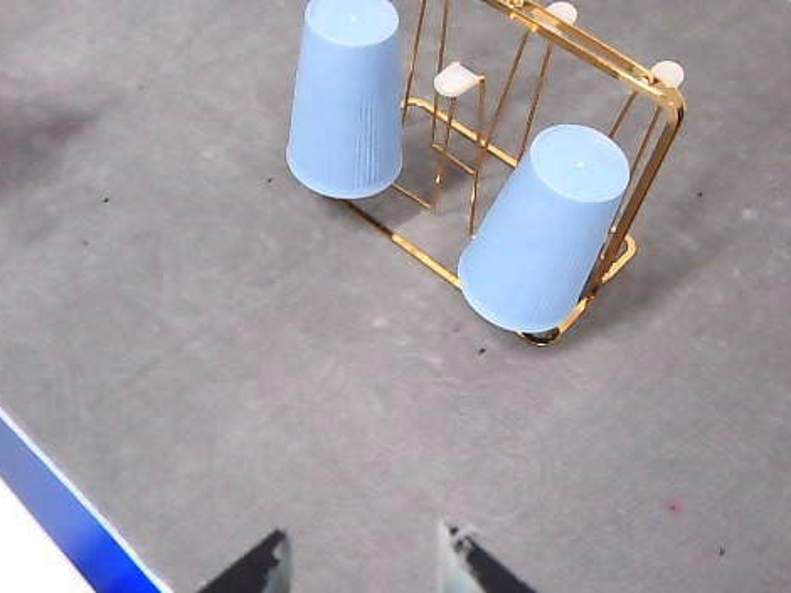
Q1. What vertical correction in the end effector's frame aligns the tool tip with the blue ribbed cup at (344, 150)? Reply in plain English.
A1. The TCP, moving up or down in the gripper frame to center on the blue ribbed cup at (344, 150), needs to go 0.046 m up.

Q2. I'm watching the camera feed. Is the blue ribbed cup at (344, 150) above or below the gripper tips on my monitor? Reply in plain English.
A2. The blue ribbed cup at (344, 150) appears above the gripper tips in the photo.

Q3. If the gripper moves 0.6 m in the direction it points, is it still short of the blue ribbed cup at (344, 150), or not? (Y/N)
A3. N.

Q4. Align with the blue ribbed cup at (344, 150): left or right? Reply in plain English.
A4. From the hand's current position, the blue ribbed cup at (344, 150) is to the left.

